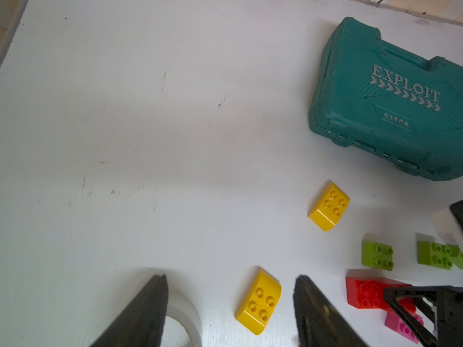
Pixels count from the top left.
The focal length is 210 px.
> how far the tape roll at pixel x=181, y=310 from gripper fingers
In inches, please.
About 6.1 inches from the tape roll at pixel x=181, y=310.
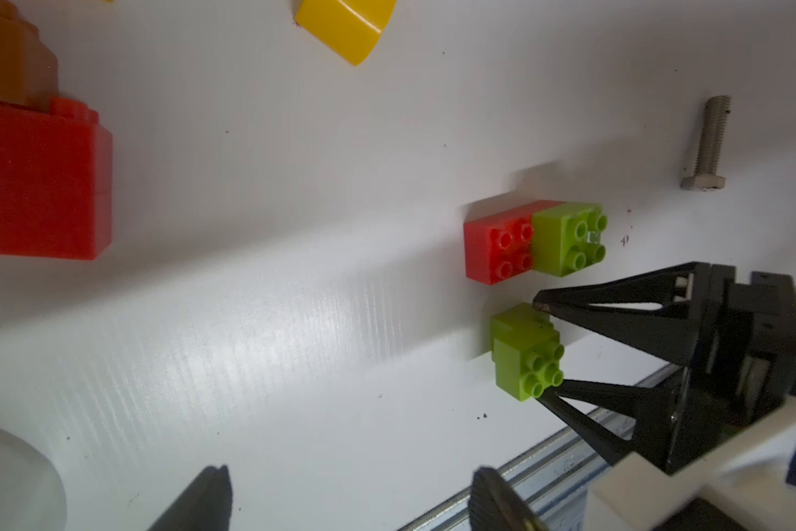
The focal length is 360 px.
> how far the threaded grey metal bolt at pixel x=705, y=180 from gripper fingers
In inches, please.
About 13.6 inches from the threaded grey metal bolt at pixel x=705, y=180.
